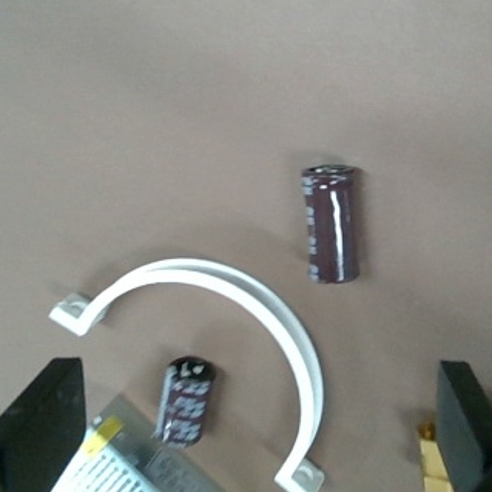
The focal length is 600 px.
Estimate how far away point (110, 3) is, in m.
0.357
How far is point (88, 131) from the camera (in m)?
0.375
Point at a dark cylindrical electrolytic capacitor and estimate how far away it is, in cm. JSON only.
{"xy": [329, 184], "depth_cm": 31.8}
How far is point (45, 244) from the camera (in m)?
0.397
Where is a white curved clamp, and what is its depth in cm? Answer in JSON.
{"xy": [79, 313], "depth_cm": 37.9}
